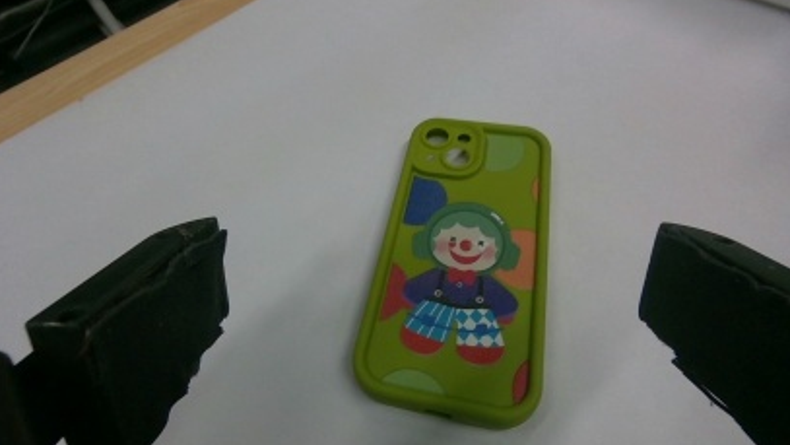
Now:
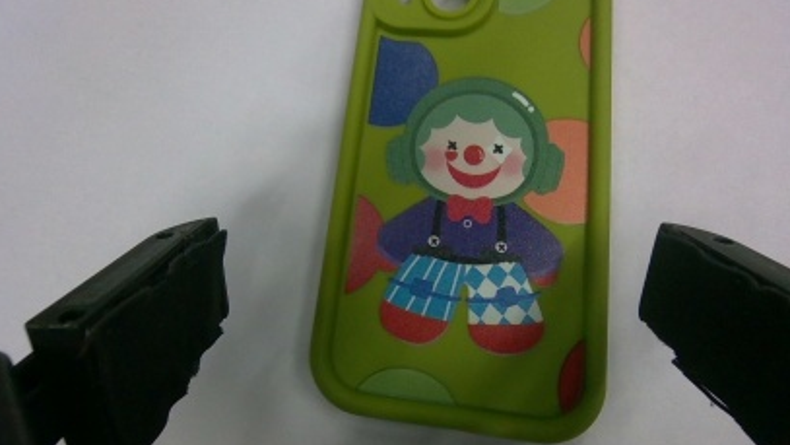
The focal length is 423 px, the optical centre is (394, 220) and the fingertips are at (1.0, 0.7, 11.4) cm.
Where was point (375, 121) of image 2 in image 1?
[407, 221]
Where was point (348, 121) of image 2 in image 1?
[390, 220]
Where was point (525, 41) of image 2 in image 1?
[499, 186]
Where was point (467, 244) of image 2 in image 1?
[459, 296]
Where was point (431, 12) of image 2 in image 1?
[446, 165]
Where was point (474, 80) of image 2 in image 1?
[469, 204]
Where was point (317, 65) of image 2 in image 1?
[372, 189]
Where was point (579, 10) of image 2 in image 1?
[531, 173]
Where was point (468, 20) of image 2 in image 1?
[467, 171]
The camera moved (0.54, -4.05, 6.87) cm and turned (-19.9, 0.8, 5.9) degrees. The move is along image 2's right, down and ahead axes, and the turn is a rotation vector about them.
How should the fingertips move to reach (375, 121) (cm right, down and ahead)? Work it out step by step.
In image 1: (407, 221)
Lens distortion: small
Corrected for the turn = (407, 221) rotated by (19.9, -0.8, -5.9) degrees = (394, 67)
Disparity in y = 67 − 121 = -54 px
Pixels from centre = 67 − 220 = -153 px
Depth = (focal length × move down − pixels from centre × move ahead) ÷ disparity = (423 × (-4.05) − (-153) × 6.87) ÷ (-54) = (-1713.15 − (-1051.11)) ÷ (-54) = -662.04 ÷ (-54) = 12.3 cm
Right of the camera = (x − centre x) × depth ÷ focal length = (375 − 394) × 12.3 ÷ 423 = -0.6 cm
Down from the camera = (y − centre y) × depth ÷ focal length = (121 − 220) × 12.3 ÷ 423 = -2.9 cm
From the fingertips = (right, down, depth) − fingertips = (-0.6, -2.9, 12.3) − (1.0, 0.7, 11.4) = (-1.6, -3.6, 0.9) cm
Would the fingertips close on that exact spot? no
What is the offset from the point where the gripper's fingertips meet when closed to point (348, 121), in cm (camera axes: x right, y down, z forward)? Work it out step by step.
In image 1: (390, 220)
Lens distortion: small
Corrected for the turn = (390, 220) rotated by (19.9, -0.8, -5.9) degrees = (376, 68)
Disparity in y = 68 − 121 = -53 px
Pixels from centre = 68 − 220 = -152 px
Depth = (focal length × move down − pixels from centre × move ahead) ÷ disparity = (423 × (-4.05) − (-152) × 6.87) ÷ (-53) = (-1713.15 − (-1044.24)) ÷ (-53) = -668.91 ÷ (-53) = 12.6 cm
Right of the camera = (x − centre x) × depth ÷ focal length = (348 − 394) × 12.6 ÷ 423 = -1.4 cm
Down from the camera = (y − centre y) × depth ÷ focal length = (121 − 220) × 12.6 ÷ 423 = -2.9 cm
From the fingertips = (right, down, depth) − fingertips = (-1.4, -2.9, 12.6) − (1.0, 0.7, 11.4) = (-2.4, -3.6, 1.2) cm
Would the fingertips close on that exact spot? no
